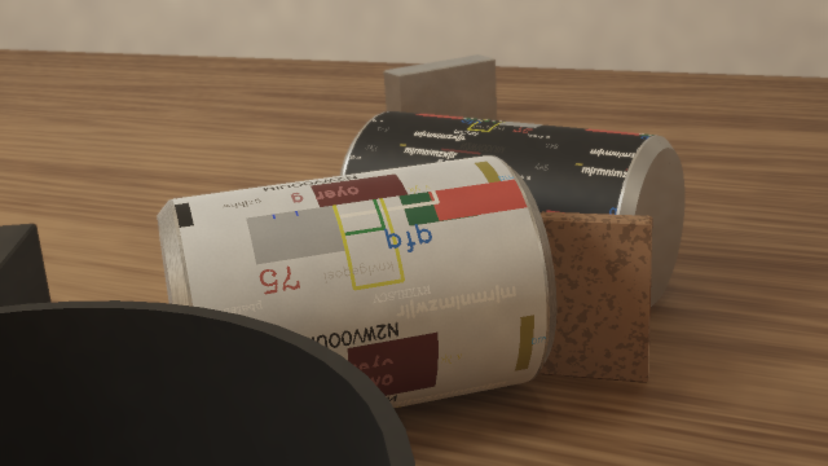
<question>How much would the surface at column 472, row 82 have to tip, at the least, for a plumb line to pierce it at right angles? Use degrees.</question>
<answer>90°</answer>
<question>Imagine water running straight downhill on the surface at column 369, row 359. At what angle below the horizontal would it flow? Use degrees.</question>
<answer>83°</answer>
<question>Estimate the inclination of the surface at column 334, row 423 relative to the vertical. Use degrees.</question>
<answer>4°</answer>
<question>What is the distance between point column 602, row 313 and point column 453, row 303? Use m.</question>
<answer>0.062 m</answer>
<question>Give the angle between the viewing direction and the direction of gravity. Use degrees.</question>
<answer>70°</answer>
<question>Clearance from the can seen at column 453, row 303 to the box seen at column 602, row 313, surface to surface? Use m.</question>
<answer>0.005 m</answer>
